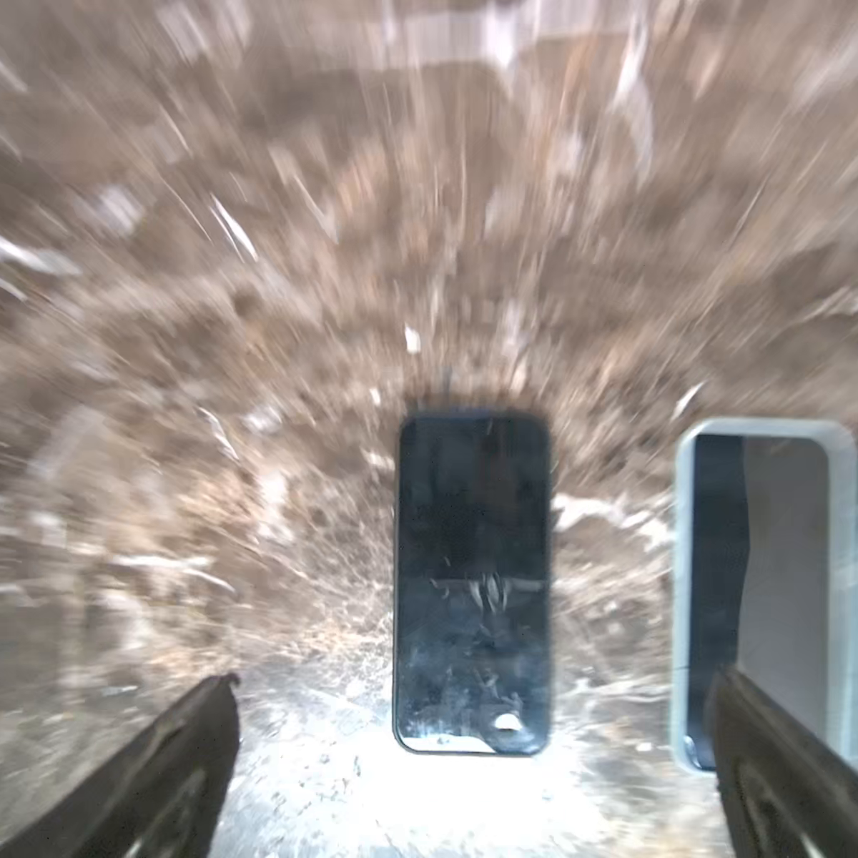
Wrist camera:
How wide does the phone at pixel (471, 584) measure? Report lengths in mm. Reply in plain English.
I'd say 78 mm.
